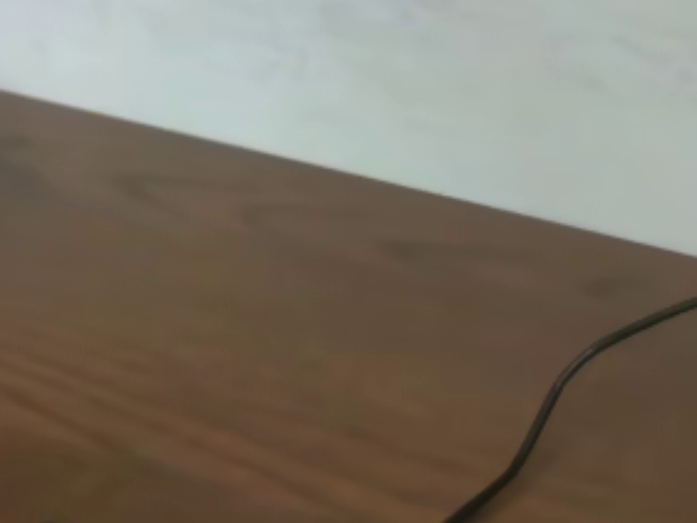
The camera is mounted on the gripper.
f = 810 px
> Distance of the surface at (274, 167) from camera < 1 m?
yes
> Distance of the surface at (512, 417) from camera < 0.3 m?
no
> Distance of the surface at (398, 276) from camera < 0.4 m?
no
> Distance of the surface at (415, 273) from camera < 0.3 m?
no
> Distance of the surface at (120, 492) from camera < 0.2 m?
no
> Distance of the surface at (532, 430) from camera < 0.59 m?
yes
